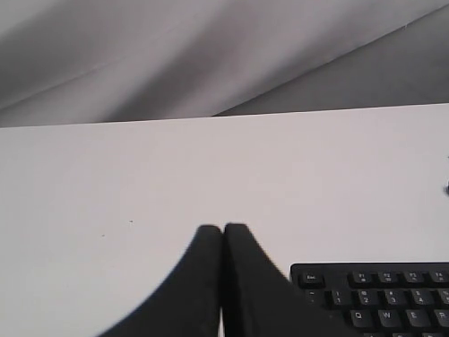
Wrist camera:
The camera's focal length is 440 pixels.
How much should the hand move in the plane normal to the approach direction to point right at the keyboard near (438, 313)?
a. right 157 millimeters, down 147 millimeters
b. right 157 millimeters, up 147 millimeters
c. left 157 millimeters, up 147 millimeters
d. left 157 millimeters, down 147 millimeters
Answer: a.
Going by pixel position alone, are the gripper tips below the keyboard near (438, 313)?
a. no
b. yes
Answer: a.
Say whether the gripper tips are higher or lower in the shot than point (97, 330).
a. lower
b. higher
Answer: b.
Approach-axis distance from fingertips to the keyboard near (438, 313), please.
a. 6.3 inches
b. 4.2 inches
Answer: a.
